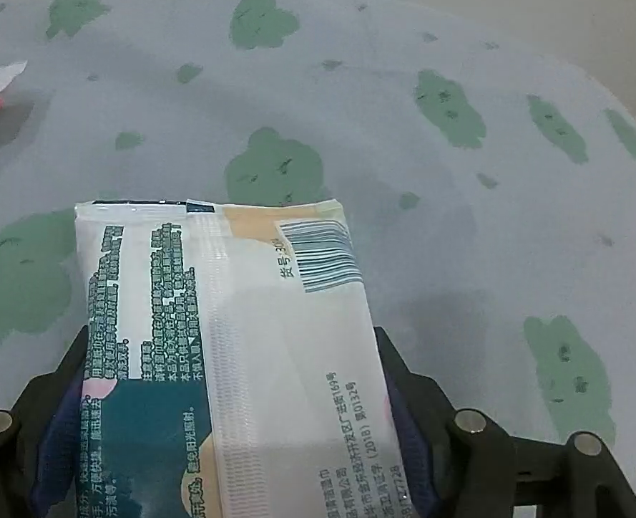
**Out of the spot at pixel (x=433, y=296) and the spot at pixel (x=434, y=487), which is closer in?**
The spot at pixel (x=434, y=487).

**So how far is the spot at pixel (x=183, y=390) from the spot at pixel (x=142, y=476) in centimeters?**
2.1 cm.

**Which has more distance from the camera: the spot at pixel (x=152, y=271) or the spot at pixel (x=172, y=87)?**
The spot at pixel (x=172, y=87).

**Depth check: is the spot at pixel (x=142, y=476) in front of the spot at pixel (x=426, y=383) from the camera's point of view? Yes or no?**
Yes.

